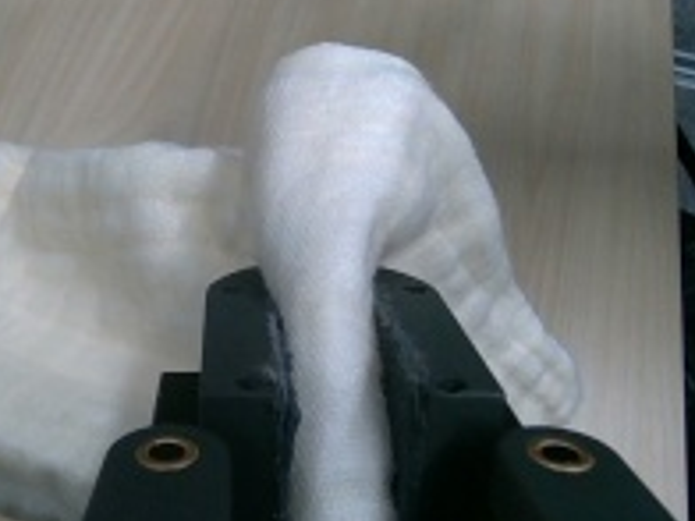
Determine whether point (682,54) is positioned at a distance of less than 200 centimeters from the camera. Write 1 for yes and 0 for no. 1
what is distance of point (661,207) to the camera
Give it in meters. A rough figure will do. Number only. 0.37
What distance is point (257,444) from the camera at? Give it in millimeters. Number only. 79
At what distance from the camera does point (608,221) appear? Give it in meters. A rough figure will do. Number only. 0.37
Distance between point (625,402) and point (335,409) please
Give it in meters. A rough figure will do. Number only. 0.25
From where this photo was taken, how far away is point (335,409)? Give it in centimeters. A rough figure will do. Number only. 9
